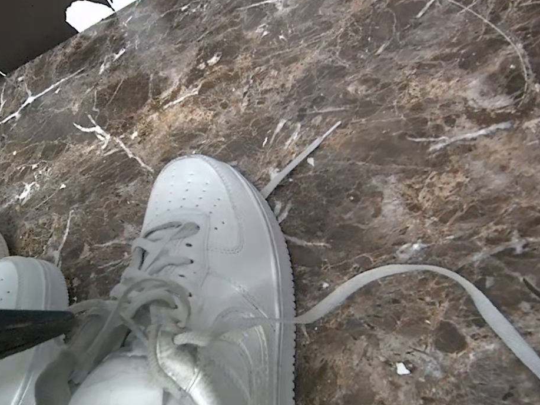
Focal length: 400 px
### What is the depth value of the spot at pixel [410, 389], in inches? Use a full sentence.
Looking through the camera, the spot at pixel [410, 389] is about 8.4in away.

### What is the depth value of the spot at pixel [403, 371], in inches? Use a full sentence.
Looking through the camera, the spot at pixel [403, 371] is about 8.6in away.

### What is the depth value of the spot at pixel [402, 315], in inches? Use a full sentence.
Looking through the camera, the spot at pixel [402, 315] is about 9.2in away.

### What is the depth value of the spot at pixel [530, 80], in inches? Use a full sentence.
Looking through the camera, the spot at pixel [530, 80] is about 10.8in away.

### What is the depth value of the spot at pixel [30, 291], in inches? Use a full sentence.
Looking through the camera, the spot at pixel [30, 291] is about 12.6in away.

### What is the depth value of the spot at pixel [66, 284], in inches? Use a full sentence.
Looking through the camera, the spot at pixel [66, 284] is about 14.1in away.

